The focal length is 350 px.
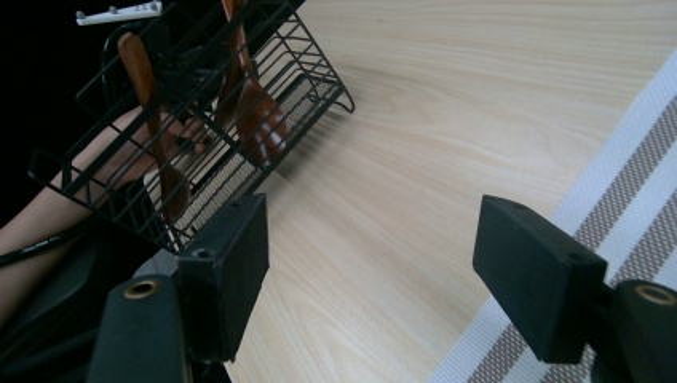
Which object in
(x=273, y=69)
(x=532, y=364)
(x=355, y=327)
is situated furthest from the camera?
(x=273, y=69)

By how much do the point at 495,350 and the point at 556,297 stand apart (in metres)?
0.117

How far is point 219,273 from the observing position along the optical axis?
0.066 m

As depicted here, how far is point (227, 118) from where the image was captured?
306 millimetres

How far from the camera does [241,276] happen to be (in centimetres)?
7.8

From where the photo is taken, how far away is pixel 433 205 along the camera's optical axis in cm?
22.6

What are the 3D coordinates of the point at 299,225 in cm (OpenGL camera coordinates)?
(-3.1, -2.8, -28.2)

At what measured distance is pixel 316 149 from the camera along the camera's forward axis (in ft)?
1.071

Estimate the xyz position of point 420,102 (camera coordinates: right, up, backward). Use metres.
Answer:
(0.068, 0.073, -0.285)

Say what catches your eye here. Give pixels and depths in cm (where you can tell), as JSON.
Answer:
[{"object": "wooden utensils", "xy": [259, 120], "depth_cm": 28.7}, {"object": "basket", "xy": [198, 120]}]

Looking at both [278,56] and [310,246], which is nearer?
[310,246]

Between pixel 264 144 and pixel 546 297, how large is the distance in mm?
247

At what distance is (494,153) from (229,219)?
19.1 centimetres

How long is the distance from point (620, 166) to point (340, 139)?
0.660 ft

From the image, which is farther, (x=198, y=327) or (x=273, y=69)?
(x=273, y=69)

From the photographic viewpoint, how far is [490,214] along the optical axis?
0.299 ft

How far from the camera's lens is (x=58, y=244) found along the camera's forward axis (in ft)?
1.218

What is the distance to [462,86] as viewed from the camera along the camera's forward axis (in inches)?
10.67
